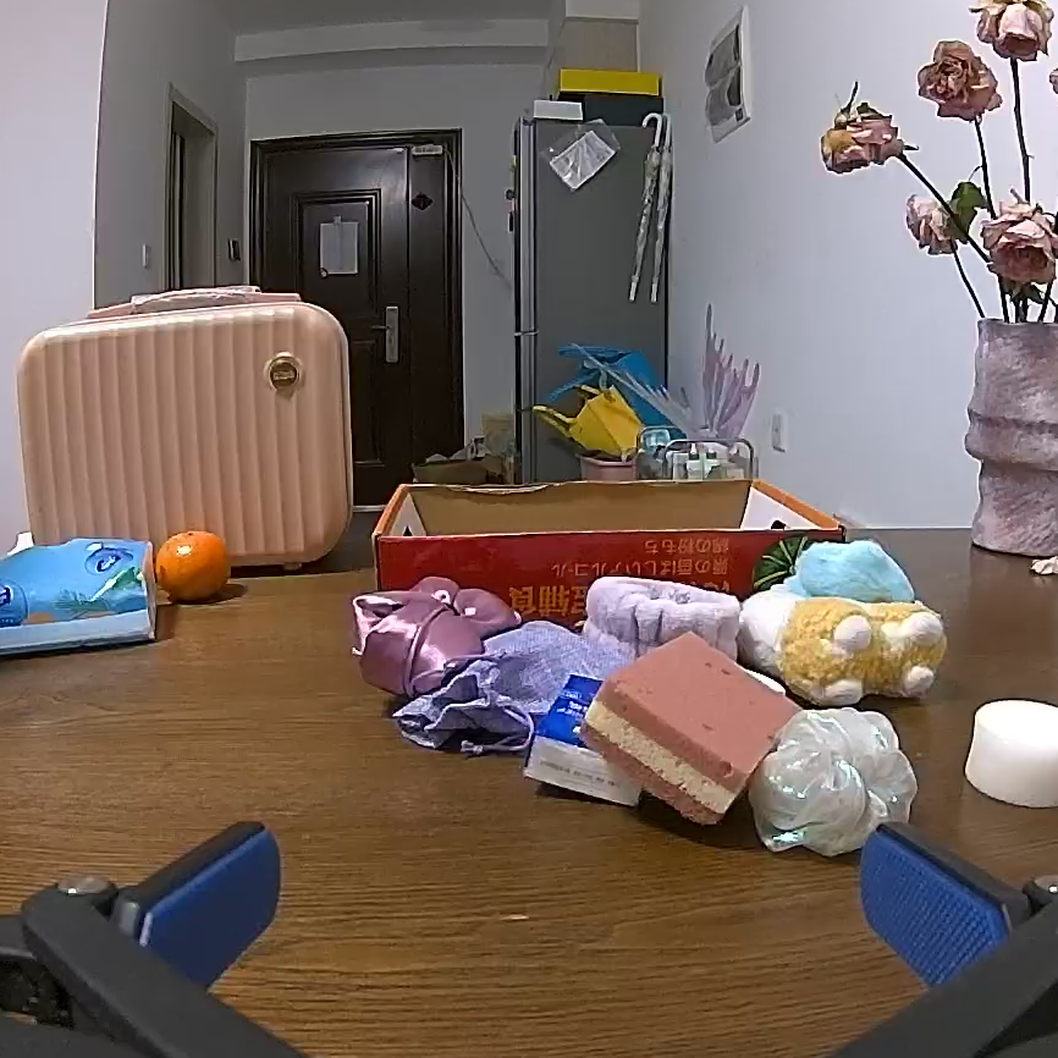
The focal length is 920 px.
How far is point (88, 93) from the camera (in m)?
2.379
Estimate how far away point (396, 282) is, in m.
4.839
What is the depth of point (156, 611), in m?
0.676
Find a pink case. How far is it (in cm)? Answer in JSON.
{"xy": [187, 408], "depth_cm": 73.6}
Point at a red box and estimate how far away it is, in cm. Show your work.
Location: (533, 546)
Endpoints: (375, 555), (767, 550)
Apparent size = √((767 - 375)² + (555 - 550)²) = 392 px
Physical size ≈ 27.1 cm
Distance from the camera = focal length × physical size / apparent size = 920 × 27.1 / 392 = 63.6 cm
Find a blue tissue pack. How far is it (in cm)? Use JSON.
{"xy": [86, 590], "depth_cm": 58.5}
